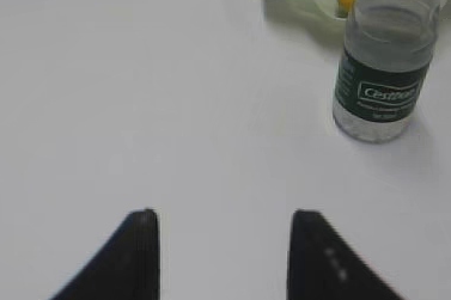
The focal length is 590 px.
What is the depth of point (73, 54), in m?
0.52
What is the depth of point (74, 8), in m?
0.57
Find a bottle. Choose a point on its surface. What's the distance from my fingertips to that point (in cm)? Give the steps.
Where the fingertips would meet: at (220, 251), depth ≈ 12.0 cm
Bottle: at (391, 28), depth ≈ 37.4 cm
Forward = object depth − fingertip depth = 37.4 − 12.0 = 25.4 cm
Right of the fingertips ≈ 11.3 cm
Down from the fingertips ≈ -7.5 cm
Straight-line distance = √(forward² + right² + down²) = √(25.4² + 11.3² + (-7.5)²) = 28.8 cm
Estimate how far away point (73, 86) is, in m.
0.49
